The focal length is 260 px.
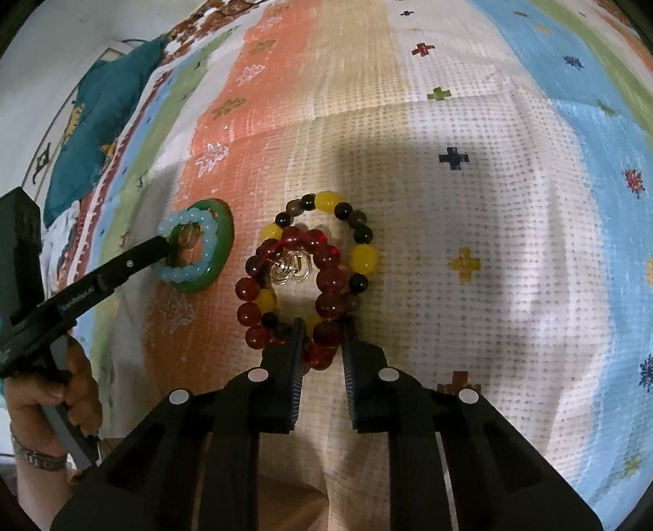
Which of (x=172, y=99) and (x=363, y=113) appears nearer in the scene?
(x=363, y=113)

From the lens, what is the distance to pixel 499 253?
9.9cm

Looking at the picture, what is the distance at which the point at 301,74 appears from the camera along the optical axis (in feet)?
0.62

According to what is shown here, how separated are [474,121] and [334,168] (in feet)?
0.30

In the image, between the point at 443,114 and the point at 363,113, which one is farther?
the point at 363,113

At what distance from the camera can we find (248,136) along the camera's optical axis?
0.19 metres

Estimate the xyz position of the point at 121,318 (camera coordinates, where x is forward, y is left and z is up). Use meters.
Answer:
(0.205, 0.216, -0.056)

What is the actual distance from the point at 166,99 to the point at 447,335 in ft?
1.78

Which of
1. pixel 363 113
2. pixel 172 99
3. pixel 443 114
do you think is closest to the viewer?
pixel 443 114

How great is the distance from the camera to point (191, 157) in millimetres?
218

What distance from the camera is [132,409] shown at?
0.17 m

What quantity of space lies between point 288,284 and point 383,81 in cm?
15.5

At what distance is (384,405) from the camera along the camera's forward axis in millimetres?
68

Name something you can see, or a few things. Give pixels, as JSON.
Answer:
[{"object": "dark red bead bracelet", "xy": [328, 279]}]

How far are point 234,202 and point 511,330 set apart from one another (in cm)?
18.4

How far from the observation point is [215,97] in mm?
241

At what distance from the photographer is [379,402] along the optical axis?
6.9cm

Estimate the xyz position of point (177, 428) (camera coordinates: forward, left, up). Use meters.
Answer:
(0.051, 0.040, -0.044)
